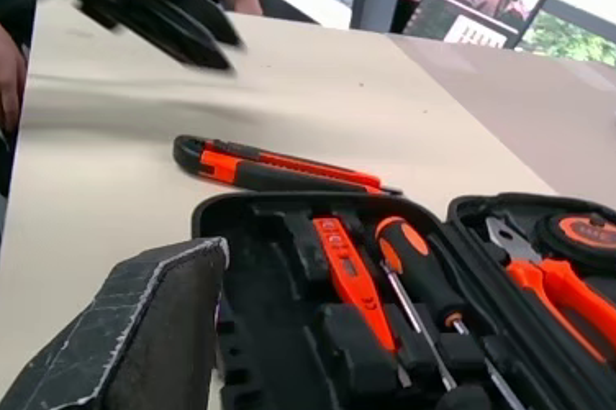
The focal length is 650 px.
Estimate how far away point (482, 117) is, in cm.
64.7
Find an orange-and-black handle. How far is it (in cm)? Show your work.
Location: (408, 253)
Edge pixels: (404, 283), (437, 258)
Span in the image = sqrt((437 - 404)^2 + (283 - 258)^2) = 41 px
Physical span ≈ 2.2 cm
Distance = focal length * physical span / span in the image = 650 * 2.2 / 41 = 34.9 cm
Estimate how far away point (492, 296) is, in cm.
31.9
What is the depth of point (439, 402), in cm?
25.8
